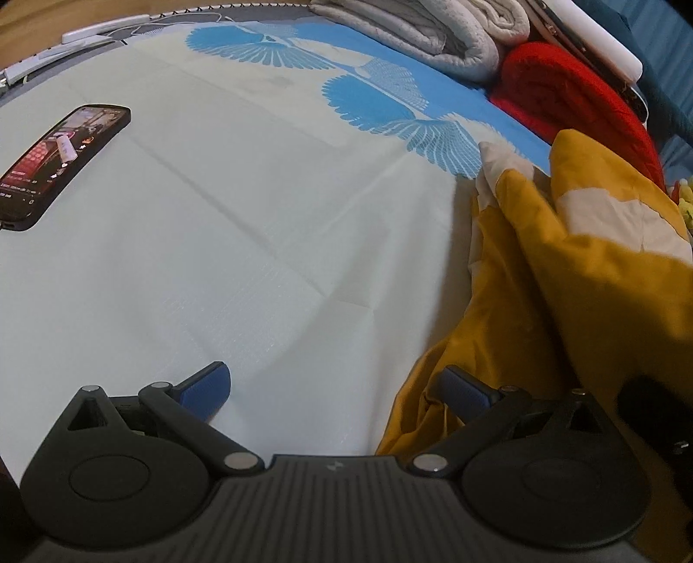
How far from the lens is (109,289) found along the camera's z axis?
6.24 inches

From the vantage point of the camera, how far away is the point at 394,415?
0.158 m

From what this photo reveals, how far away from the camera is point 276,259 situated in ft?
0.666

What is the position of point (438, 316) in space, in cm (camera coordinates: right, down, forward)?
(6.7, 1.8, 21.0)

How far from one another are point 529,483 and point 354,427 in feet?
0.392

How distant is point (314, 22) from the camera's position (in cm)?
61.0

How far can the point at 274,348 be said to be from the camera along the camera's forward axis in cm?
17.3

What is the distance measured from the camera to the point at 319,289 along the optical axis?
20.0 cm

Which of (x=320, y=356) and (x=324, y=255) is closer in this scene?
(x=320, y=356)

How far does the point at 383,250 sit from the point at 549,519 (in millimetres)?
206

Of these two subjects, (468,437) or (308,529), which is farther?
(468,437)

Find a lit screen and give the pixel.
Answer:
[56,160]

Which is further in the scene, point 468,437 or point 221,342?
point 221,342

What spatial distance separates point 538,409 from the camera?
0.264ft

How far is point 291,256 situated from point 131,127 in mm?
216

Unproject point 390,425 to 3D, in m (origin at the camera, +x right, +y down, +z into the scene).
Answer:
(0.027, 0.070, 0.154)

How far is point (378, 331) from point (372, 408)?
48 mm

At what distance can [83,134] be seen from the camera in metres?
0.200
